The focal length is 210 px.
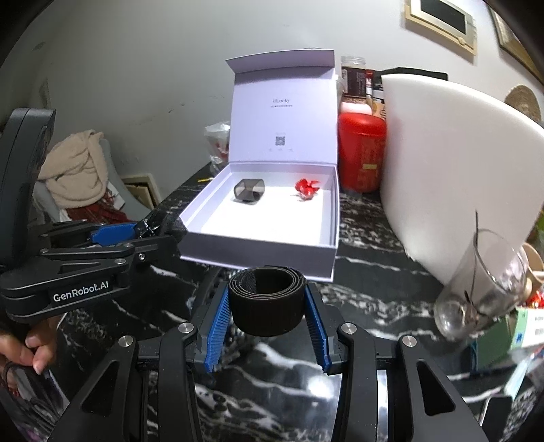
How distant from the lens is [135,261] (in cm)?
11.6

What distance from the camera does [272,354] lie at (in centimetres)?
18.8

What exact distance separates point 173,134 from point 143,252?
29.60 inches

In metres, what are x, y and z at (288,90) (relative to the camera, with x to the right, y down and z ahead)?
(0.041, -0.289, 0.358)

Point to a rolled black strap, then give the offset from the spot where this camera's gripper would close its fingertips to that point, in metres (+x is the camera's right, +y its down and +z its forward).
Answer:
[267, 299], offset (-0.002, -0.004, -0.033)

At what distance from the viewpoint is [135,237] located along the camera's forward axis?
0.16 meters

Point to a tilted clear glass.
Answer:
[483,282]

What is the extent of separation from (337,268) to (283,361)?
0.14 meters

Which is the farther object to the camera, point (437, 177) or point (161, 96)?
point (161, 96)

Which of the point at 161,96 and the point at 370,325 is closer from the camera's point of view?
the point at 370,325

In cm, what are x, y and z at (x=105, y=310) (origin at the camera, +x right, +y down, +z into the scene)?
(-24.7, 11.8, 22.9)

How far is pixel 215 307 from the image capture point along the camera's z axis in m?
0.09

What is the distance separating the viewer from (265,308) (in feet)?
0.32

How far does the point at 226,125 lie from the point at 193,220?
237 mm

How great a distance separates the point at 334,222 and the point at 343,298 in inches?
4.12

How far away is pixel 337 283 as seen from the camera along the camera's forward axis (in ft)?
0.81

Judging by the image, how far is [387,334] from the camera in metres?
0.18

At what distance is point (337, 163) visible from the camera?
37.2 cm

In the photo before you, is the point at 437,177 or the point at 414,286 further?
the point at 414,286
